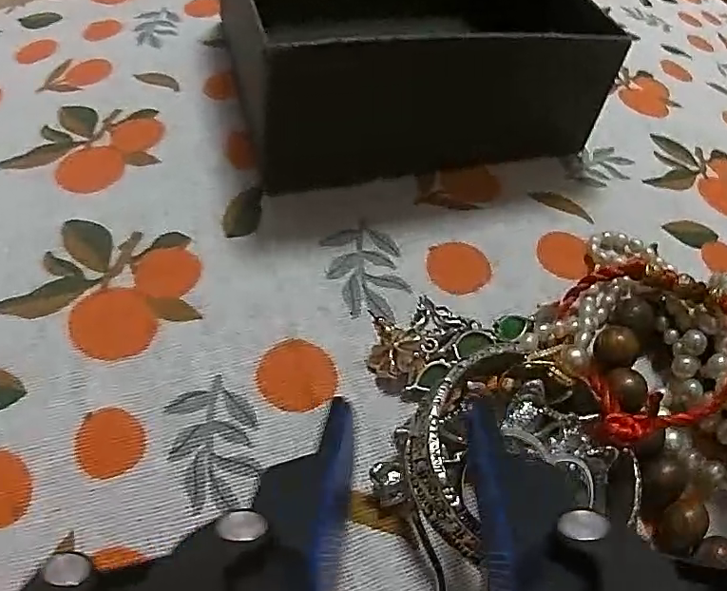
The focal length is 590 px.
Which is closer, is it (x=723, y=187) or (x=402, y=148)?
(x=402, y=148)

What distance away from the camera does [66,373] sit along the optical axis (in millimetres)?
144

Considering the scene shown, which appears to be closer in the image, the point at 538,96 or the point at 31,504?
the point at 31,504

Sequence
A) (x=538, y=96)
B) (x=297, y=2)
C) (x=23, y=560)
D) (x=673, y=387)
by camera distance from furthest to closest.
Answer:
(x=297, y=2)
(x=538, y=96)
(x=673, y=387)
(x=23, y=560)

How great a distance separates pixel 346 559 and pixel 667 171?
7.89 inches

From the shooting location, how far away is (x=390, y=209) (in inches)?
7.50

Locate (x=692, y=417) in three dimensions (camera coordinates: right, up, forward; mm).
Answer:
(84, -33, 132)

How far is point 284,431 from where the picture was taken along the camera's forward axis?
0.468ft

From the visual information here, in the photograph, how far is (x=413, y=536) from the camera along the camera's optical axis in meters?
0.13

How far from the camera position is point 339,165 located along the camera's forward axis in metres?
0.18

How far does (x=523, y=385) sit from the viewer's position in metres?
0.14

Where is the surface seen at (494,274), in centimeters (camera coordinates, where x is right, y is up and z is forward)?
(4.1, 0.7, 17.9)

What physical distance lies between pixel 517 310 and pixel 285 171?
0.08 metres

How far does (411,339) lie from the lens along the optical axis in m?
0.15

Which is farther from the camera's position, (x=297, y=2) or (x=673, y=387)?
(x=297, y=2)

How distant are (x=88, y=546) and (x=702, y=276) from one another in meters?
0.21

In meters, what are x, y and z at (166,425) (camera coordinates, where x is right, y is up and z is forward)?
(-0.050, -0.033, 0.140)

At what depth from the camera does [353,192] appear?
19.3 centimetres

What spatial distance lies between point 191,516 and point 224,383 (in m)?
0.04

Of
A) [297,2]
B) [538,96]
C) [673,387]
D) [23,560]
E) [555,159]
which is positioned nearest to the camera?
[23,560]

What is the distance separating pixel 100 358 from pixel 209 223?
5.6 centimetres

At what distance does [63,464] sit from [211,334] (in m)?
0.05

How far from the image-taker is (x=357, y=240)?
181 mm
